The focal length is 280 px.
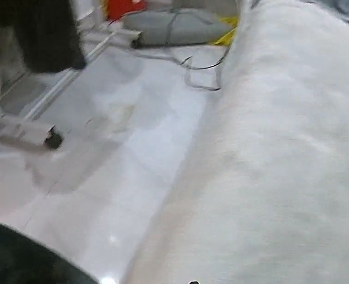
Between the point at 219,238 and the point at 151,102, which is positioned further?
the point at 151,102

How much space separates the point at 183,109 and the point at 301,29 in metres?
0.53

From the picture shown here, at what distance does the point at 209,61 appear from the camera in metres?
1.15

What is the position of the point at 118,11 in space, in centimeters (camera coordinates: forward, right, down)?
(136.0, -24.7, -69.7)

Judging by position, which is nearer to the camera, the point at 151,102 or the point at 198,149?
the point at 198,149

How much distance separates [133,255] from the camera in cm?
55.3

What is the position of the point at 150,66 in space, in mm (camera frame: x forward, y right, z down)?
(1090, -84, -302)

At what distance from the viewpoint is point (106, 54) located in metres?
1.13

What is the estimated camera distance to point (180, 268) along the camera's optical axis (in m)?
0.15

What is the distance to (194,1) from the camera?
5.323 feet

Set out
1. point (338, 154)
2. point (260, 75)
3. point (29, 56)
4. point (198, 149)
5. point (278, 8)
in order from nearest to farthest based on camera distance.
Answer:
1. point (338, 154)
2. point (198, 149)
3. point (260, 75)
4. point (29, 56)
5. point (278, 8)

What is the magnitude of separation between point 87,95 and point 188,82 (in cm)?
36.8

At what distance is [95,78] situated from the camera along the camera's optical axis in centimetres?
99.7

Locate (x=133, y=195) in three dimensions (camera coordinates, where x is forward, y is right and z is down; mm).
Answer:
(661, -98, 126)

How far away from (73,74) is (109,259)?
2.308ft

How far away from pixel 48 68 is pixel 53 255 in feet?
1.25

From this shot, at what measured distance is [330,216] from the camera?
0.16 meters

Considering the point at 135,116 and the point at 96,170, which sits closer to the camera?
the point at 96,170

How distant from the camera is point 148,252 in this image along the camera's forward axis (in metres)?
0.20

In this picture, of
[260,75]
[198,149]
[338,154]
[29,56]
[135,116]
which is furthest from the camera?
[135,116]

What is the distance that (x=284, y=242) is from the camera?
146mm

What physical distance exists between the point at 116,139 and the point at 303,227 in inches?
26.66

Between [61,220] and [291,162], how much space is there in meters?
0.54
